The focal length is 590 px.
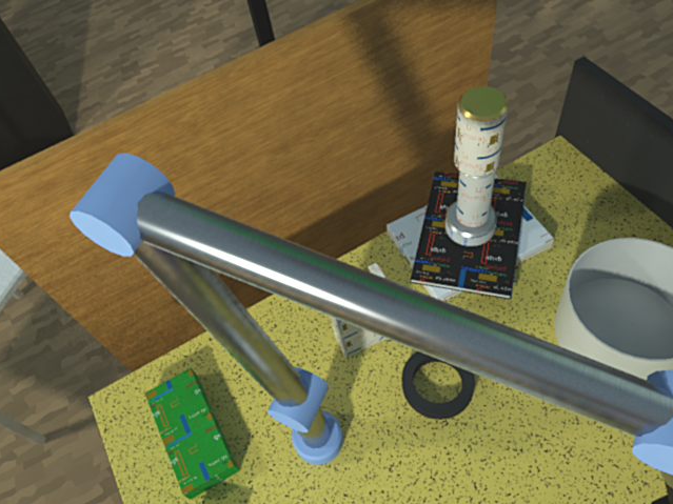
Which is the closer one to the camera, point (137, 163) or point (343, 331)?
point (137, 163)

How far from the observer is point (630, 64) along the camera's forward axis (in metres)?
2.206

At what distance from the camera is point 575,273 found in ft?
3.065

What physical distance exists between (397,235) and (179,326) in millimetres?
636

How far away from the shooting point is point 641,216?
3.479 ft

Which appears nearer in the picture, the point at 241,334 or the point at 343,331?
the point at 241,334

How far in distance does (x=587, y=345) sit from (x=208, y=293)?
57.7 cm

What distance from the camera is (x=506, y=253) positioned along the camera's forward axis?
100.8 centimetres

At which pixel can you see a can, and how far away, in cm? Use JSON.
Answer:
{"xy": [474, 199], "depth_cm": 93.6}

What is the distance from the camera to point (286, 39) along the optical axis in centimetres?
100.1

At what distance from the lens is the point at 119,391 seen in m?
0.994

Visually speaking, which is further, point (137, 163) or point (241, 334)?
point (241, 334)

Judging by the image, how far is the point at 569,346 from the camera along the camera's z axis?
911mm

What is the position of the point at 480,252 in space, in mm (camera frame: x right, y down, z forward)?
(245, 0, 1015)

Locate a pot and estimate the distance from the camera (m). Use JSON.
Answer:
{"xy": [645, 313], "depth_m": 0.957}

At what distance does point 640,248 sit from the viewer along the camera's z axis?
0.919m

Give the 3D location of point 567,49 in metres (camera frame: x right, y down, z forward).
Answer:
(0.881, -0.773, 2.290)

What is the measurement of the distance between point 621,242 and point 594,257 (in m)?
0.044

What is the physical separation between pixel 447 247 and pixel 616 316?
0.288m
